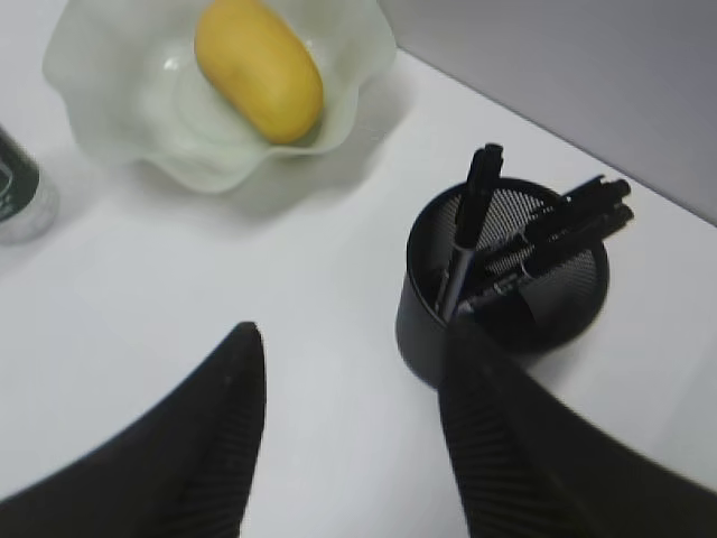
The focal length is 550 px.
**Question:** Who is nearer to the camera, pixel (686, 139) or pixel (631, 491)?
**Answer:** pixel (631, 491)

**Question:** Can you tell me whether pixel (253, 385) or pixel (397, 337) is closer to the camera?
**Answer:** pixel (253, 385)

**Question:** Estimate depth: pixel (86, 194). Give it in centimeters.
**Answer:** 34.4 cm

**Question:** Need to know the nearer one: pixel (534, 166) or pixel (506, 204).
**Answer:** pixel (506, 204)

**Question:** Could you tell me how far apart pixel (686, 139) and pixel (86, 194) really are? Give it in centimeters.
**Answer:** 35.9 cm

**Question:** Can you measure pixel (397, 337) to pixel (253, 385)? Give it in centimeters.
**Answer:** 20.6 cm

